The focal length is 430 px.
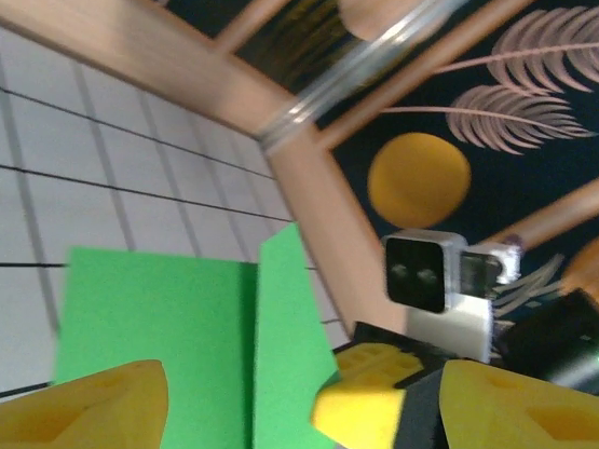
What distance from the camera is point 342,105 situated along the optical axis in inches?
34.64

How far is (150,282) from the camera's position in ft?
0.53

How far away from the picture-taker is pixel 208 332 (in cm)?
16.3

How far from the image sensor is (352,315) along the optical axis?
2.660 ft

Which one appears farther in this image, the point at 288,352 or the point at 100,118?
the point at 100,118

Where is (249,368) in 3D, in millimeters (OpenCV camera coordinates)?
(-20, 57, 169)

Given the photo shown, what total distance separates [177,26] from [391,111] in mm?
421

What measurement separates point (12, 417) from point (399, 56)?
87.8 cm

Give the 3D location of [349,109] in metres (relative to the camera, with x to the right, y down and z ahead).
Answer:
(0.101, -0.234, 0.872)

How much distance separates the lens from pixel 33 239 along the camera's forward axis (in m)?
0.36

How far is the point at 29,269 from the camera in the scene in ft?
1.14

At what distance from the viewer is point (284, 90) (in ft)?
2.76

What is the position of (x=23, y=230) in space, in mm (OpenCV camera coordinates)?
(-237, 5, 361)

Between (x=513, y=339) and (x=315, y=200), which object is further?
(x=315, y=200)

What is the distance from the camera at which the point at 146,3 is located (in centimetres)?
55.4

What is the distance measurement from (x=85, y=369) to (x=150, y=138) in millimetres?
488

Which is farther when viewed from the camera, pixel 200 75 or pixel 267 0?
pixel 200 75

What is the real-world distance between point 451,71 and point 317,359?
738mm

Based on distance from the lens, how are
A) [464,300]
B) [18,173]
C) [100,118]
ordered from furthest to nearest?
1. [100,118]
2. [18,173]
3. [464,300]

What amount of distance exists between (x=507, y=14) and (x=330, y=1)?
314 mm

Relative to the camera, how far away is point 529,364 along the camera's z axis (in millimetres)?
255

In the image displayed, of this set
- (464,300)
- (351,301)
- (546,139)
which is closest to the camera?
(464,300)

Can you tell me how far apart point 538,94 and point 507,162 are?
120 millimetres
